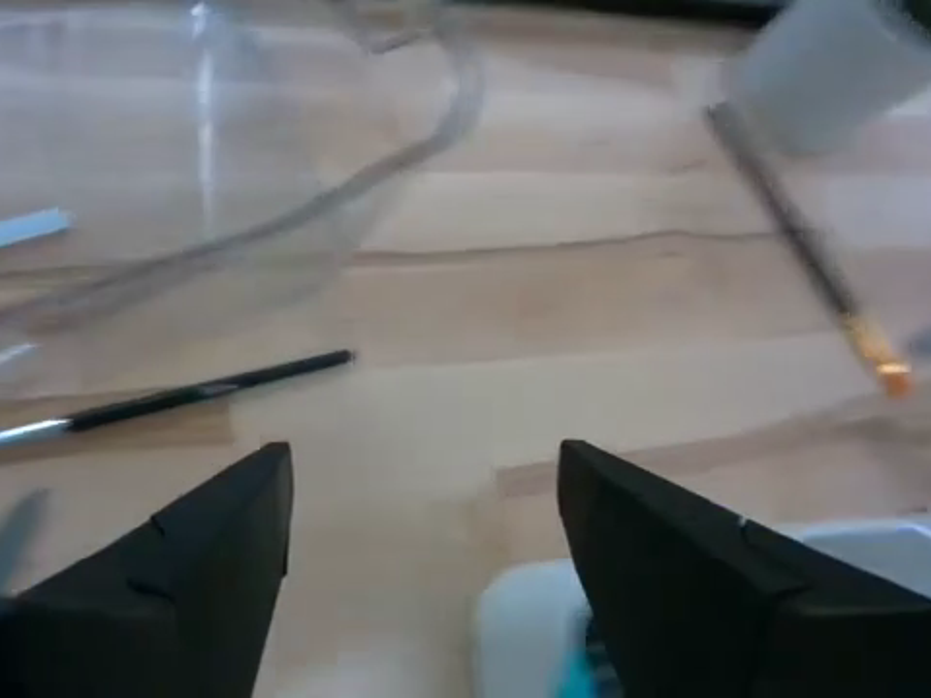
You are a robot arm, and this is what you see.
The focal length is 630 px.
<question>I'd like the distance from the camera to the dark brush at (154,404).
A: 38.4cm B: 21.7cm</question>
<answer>B</answer>
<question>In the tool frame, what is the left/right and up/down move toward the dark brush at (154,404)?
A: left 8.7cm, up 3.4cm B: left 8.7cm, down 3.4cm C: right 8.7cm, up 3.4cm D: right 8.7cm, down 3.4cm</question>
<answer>B</answer>
